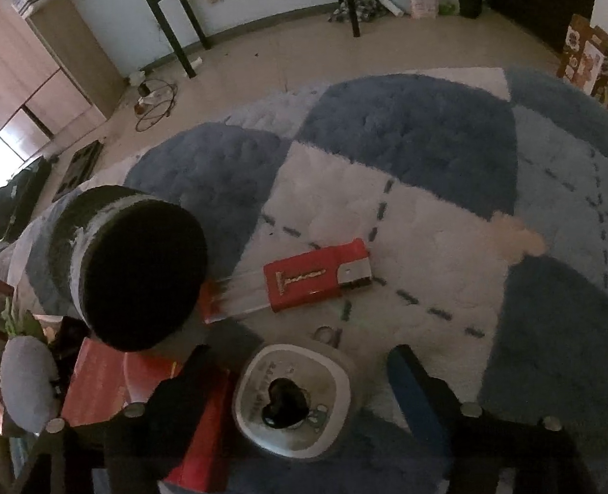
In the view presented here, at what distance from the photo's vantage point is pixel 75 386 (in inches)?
5.23

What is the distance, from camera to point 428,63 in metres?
1.136

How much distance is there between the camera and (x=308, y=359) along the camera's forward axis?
121mm

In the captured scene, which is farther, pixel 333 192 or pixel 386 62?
pixel 386 62

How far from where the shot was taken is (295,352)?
0.124 m

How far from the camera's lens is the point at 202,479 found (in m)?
0.114

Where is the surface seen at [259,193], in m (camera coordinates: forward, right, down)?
(0.198, -0.029, -0.036)

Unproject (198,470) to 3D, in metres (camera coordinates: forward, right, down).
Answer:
(0.116, -0.054, 0.111)

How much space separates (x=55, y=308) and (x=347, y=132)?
0.918 ft

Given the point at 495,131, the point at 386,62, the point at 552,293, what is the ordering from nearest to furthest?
the point at 552,293
the point at 495,131
the point at 386,62

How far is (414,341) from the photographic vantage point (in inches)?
5.43

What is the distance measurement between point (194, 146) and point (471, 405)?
0.256 m

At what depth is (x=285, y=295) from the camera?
0.156 m

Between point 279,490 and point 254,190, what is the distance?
0.182 meters

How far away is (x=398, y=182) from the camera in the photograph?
0.178 meters

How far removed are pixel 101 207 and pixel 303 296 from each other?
0.119 meters

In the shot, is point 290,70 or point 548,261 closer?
point 548,261

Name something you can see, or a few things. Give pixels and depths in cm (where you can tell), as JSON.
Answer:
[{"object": "blue-and-white chequered blanket", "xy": [446, 156], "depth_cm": 18.0}, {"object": "larger red box", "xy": [102, 377], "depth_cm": 14.1}, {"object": "white band", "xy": [79, 262]}, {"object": "flat red pack", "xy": [318, 274], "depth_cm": 15.7}]
